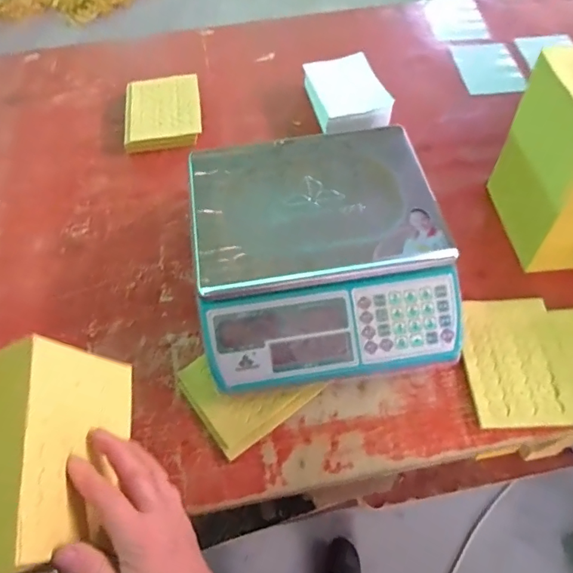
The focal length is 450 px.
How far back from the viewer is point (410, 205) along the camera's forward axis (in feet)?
1.790

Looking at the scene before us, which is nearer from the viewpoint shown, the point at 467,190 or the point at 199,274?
the point at 199,274

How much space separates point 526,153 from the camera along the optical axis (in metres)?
0.577

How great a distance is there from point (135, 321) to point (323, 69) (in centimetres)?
52.9

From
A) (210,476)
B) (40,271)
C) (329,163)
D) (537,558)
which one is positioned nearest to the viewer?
(210,476)

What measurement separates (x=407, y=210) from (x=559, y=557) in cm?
115.6

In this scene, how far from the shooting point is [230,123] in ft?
2.512

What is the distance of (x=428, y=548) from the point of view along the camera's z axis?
3.955 feet

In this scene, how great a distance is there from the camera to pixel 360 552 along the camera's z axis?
1.189 metres

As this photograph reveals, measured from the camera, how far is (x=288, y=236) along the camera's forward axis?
532mm

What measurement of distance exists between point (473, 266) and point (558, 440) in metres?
0.536

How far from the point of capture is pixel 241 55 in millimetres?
874

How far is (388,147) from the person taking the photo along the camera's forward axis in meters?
0.598

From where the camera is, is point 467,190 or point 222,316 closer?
point 222,316

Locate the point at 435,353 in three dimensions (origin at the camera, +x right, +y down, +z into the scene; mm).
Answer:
(170, 77, 518)

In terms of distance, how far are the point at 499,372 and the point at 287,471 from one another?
0.898 ft

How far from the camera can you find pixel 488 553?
1185mm

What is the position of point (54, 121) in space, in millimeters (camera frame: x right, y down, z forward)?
(-410, -291, 799)

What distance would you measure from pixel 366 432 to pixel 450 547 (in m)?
0.939

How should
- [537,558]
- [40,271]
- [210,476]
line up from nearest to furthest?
[210,476]
[40,271]
[537,558]

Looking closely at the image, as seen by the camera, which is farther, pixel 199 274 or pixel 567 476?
pixel 567 476

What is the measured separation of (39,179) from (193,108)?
0.898 feet

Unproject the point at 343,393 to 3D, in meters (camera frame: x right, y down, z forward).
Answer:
(0.068, 0.126, 0.538)
